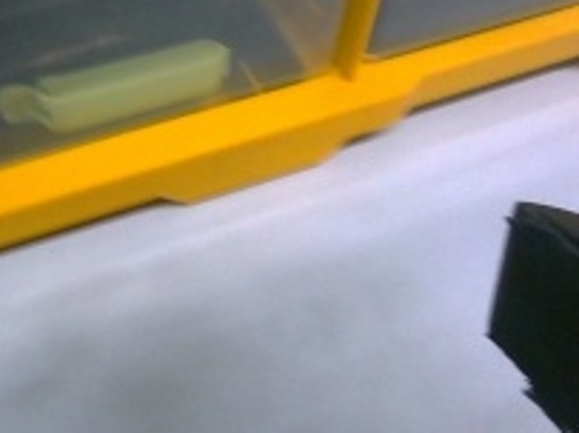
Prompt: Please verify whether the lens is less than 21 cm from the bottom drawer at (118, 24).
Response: yes

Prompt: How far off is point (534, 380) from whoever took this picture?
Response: about 9.5 cm

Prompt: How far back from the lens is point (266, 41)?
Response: about 16.8 cm

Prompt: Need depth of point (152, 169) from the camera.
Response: about 16.6 cm

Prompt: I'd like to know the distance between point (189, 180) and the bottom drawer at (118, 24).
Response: about 5.2 cm

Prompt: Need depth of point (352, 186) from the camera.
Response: about 20.0 cm

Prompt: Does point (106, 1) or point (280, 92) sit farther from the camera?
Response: point (280, 92)

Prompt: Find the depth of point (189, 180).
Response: about 17.7 cm

